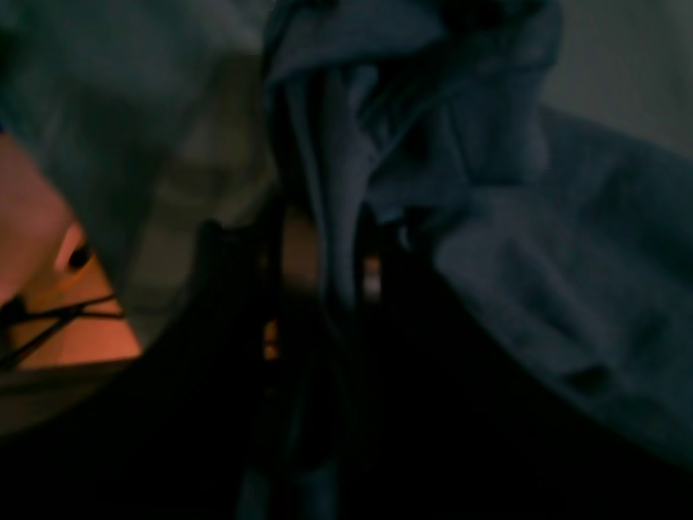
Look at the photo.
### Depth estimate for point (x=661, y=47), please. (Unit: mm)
Roughly 153 mm.

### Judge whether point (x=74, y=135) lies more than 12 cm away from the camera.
yes

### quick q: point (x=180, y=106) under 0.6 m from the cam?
yes

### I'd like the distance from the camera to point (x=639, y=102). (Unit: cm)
It's about 15.3 cm away.

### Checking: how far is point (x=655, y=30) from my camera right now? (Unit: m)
Depth: 0.154 m.

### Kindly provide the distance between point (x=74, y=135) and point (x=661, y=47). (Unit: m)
Roughly 0.305 m in a straight line.

